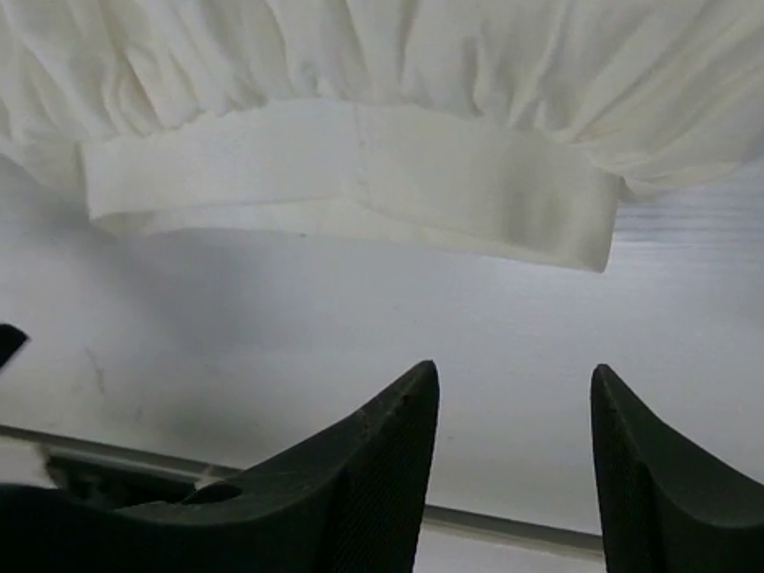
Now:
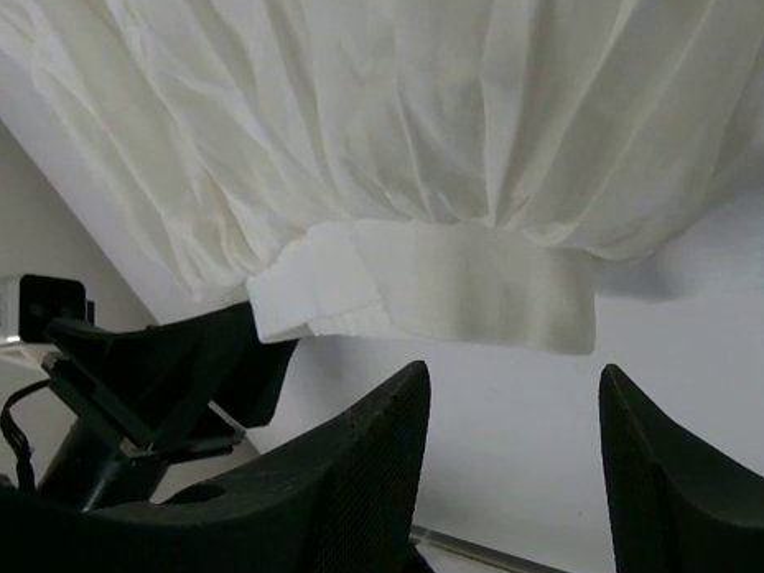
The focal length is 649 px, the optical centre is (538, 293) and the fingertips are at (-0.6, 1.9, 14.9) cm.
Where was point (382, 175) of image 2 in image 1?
[499, 67]
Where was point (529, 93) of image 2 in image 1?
[680, 38]
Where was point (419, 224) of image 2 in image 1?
[485, 124]
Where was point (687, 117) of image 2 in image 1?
out of view
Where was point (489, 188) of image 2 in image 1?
[585, 108]
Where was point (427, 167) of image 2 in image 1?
[548, 72]
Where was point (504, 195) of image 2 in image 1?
[596, 118]
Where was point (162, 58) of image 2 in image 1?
out of view
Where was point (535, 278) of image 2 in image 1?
[581, 197]
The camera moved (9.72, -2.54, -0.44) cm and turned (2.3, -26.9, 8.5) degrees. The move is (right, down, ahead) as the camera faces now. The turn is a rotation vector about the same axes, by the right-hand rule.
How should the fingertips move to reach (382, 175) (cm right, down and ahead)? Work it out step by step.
In image 1: (499, 67)
Lens distortion: small
With the camera's turn undone = (499, 67) rotated by (-2.3, 26.9, -8.5) degrees = (782, 66)
Disparity in x = 782 − 382 = 400 px
Pixels from centre = 782 − 538 = 244 px
Depth = (focal length × move right − pixels from centre × move ahead) ÷ disparity = (649 × 9.72 − 244 × (-0.44)) ÷ 400 = (6308.28 − (-107.36)) ÷ 400 = 6415.64 ÷ 400 = 16.0 cm
Right of the camera = (x − centre x) × depth ÷ focal length = (382 − 538) × 16.0 ÷ 649 = -3.8 cm
Down from the camera = (y − centre y) × depth ÷ focal length = (175 − 293) × 16.0 ÷ 649 = -2.9 cm
Offset = (right, down, depth) − fingertips = (-3.8, -2.9, 16.0) − (-0.6, 1.9, 14.9) = (-3.2, -4.8, 1.1) cm
Between the fingers? no
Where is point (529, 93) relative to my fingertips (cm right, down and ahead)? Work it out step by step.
In image 1: (680, 38)
Lens distortion: small
With the camera's turn undone = (680, 38) rotated by (-2.3, 26.9, -8.5) degrees = (1007, -36)
Disparity in x = 1007 − 529 = 478 px
Pixels from centre = 1007 − 538 = 469 px
Depth = (focal length × move right − pixels from centre × move ahead) ÷ disparity = (649 × 9.72 − 469 × (-0.44)) ÷ 478 = (6308.28 − (-206.36)) ÷ 478 = 6514.64 ÷ 478 = 13.6 cm
Right of the camera = (x − centre x) × depth ÷ focal length = (529 − 538) × 13.6 ÷ 649 = -0.2 cm
Down from the camera = (y − centre y) × depth ÷ focal length = (93 − 293) × 13.6 ÷ 649 = -4.2 cm
Offset = (right, down, depth) − fingertips = (-0.2, -4.2, 13.6) − (-0.6, 1.9, 14.9) = (0.4, -6.1, -1.3) cm
Between the fingers? no
